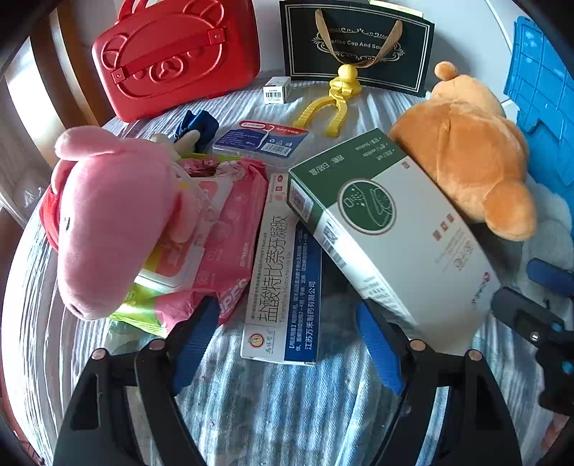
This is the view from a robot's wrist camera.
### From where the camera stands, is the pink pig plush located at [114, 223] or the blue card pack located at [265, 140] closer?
The pink pig plush

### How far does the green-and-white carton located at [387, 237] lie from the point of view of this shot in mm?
96 mm

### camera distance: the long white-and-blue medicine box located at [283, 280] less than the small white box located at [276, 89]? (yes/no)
Yes

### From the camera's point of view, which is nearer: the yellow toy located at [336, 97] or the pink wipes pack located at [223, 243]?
The pink wipes pack

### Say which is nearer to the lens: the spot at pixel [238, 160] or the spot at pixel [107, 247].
The spot at pixel [107, 247]

